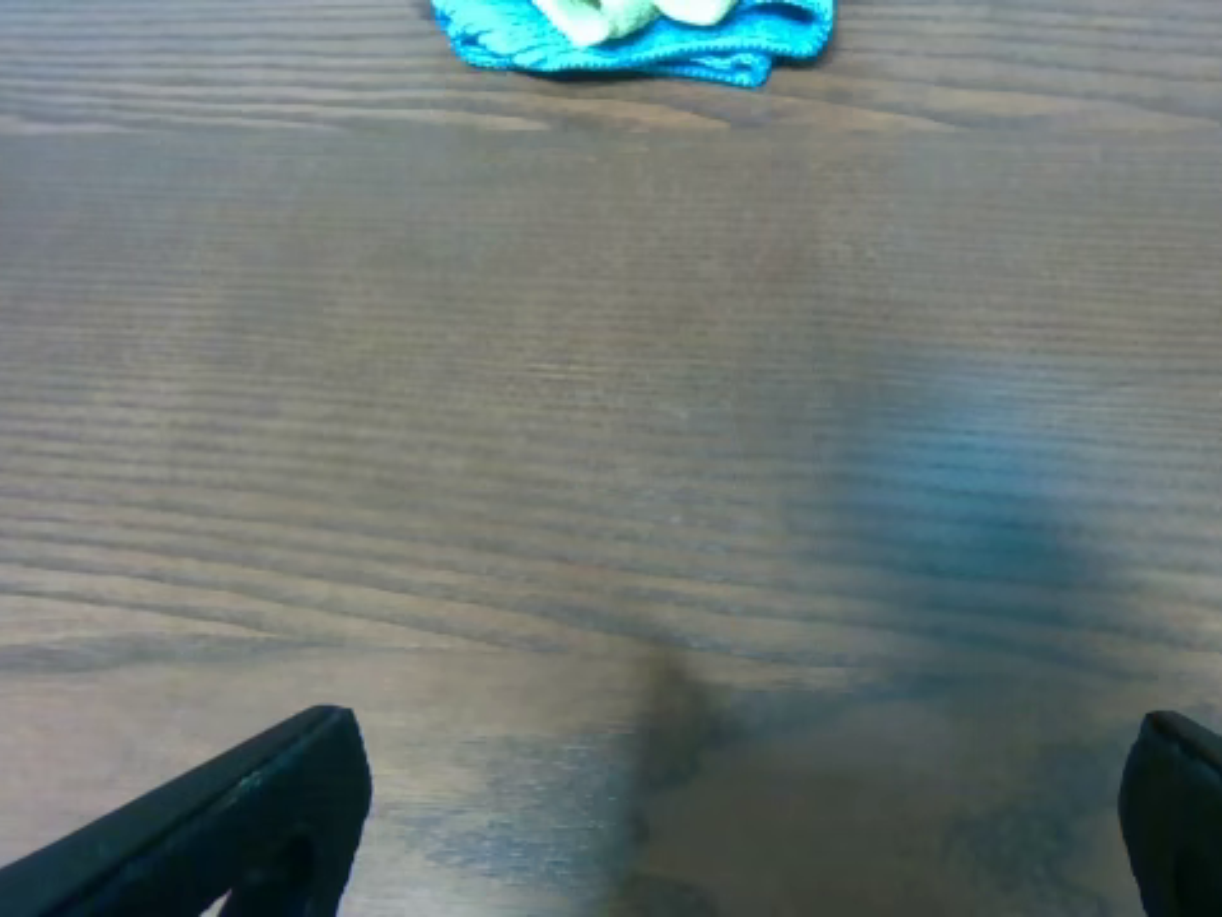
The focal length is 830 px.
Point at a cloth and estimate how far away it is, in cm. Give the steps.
Location: (507, 36)
Endpoints: (451, 43), (826, 43)
Span in the image = 826 - 451 = 375 px
Actual span ≈ 13.0 cm
Distance = focal length · actual span / span in the image = 830 · 13.0 / 375 = 28.8 cm
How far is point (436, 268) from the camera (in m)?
0.25
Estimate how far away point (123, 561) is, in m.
0.21
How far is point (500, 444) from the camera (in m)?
0.22
